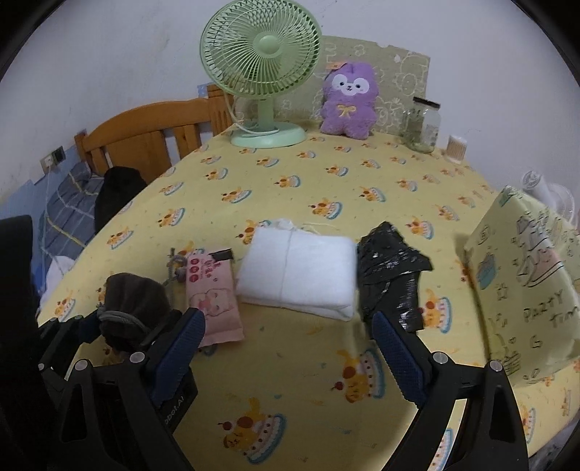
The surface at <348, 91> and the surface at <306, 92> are 15 centimetres apart.
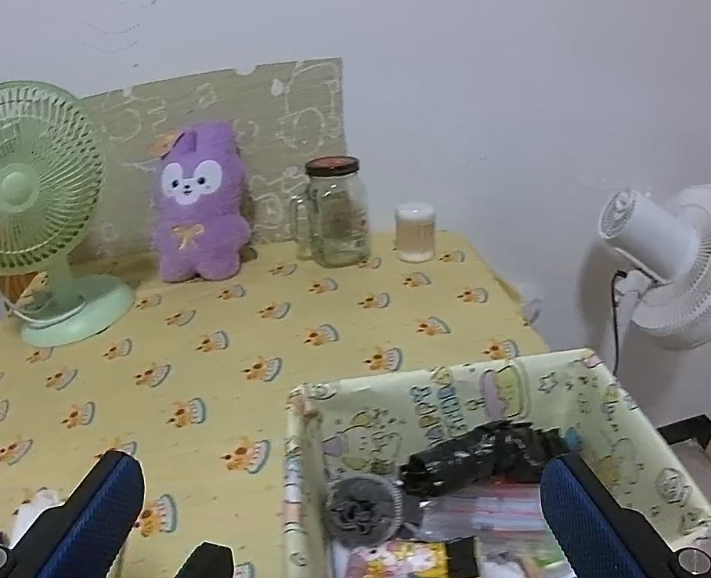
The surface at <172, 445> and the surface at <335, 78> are 55 centimetres apart.
